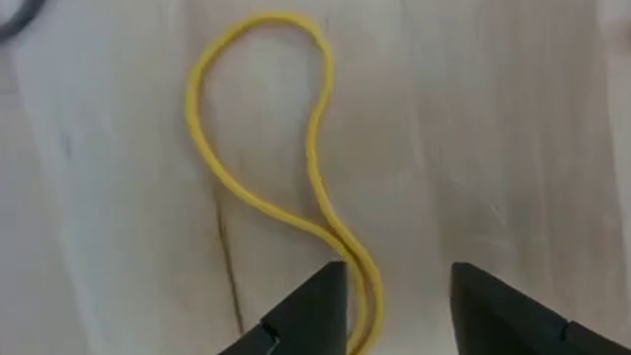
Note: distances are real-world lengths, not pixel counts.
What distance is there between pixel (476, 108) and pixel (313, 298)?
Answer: Roughly 0.057 meters
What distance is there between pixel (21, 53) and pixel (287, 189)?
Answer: Roughly 0.069 meters
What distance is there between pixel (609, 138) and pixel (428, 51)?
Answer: Roughly 0.046 meters
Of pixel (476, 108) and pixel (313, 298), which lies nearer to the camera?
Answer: Pixel (313, 298)
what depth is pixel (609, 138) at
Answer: Roughly 0.101 meters
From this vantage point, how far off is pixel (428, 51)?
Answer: Roughly 0.106 meters
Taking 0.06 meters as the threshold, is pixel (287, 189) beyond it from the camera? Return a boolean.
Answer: True
